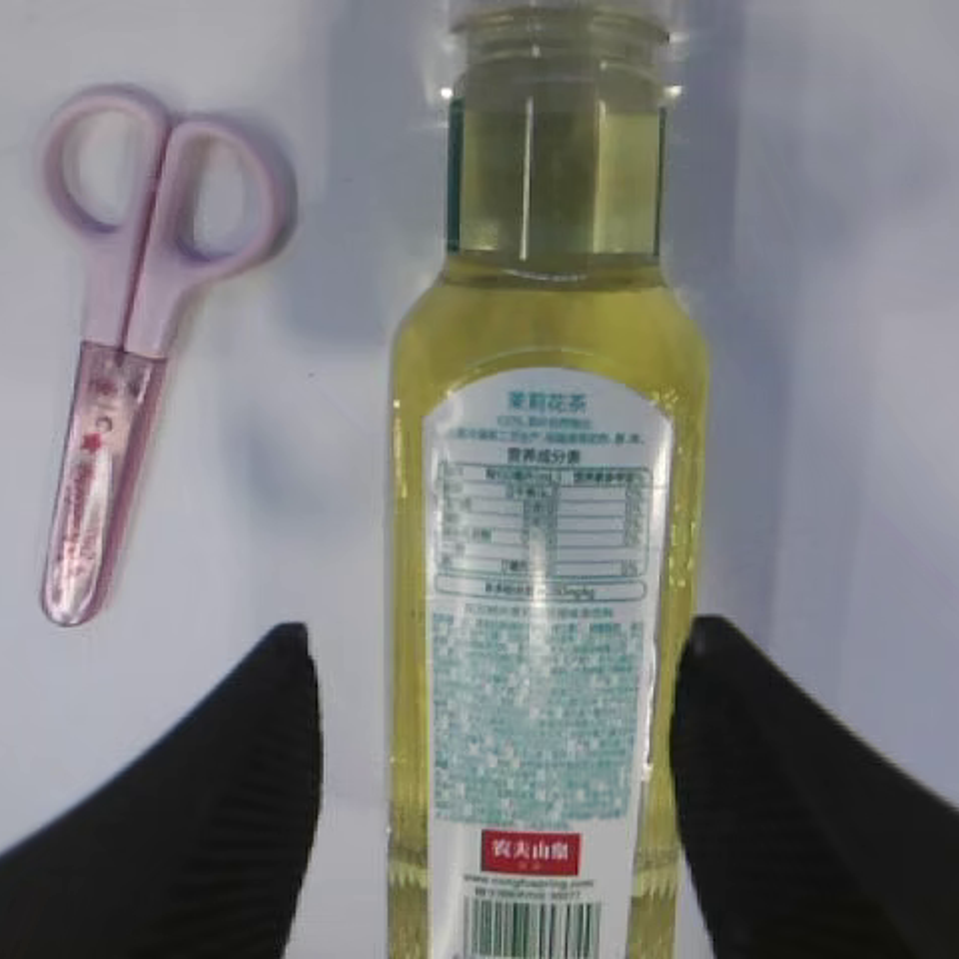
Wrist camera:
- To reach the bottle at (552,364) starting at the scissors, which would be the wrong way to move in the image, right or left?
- left
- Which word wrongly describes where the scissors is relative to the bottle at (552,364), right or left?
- right
